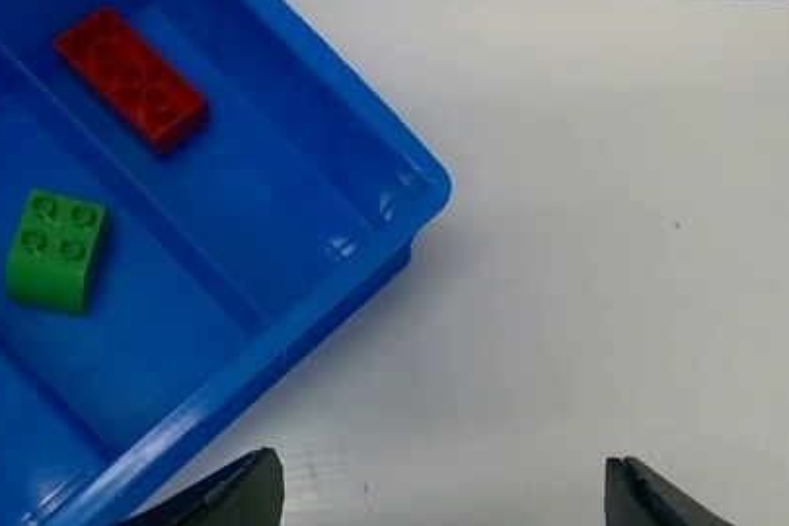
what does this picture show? A gripper's view of a pale surface with the corner of a blue divided tray holding a red toy brick and a green one.
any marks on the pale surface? Yes, it has a few small dark specks and faint scuffs.
how wide would u say the red brick seen at [133, 76] is
Measure in centimeters. Round it. ~3 centimeters
Tell me the actual length of the green brick seen at [57, 250]. Measure in centimeters. Round it. ~5 centimeters
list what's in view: A blue tray, a red brick, a green brick, a pale work surface and two dark gripper fingertips.
I need the length of the red brick seen at [133, 76]. Measure in centimeters. Round it. ~7 centimeters
